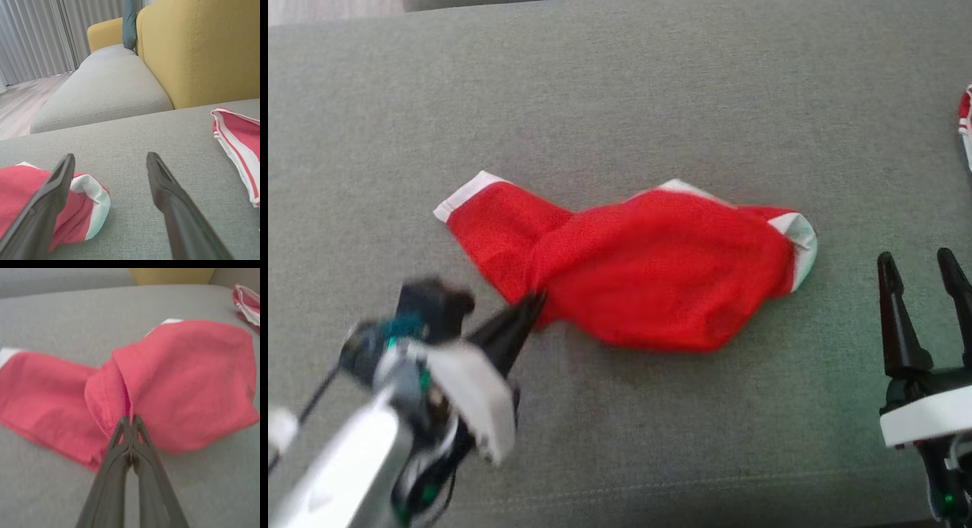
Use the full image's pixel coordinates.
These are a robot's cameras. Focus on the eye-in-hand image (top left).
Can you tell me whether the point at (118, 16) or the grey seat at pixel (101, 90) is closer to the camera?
grey seat at pixel (101, 90)
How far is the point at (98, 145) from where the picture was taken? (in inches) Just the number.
13.9
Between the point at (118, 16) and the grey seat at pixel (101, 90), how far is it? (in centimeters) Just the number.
323.4
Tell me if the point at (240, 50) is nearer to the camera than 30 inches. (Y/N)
Y.
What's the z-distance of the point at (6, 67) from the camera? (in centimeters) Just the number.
360.0
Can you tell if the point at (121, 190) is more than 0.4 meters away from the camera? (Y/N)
N.
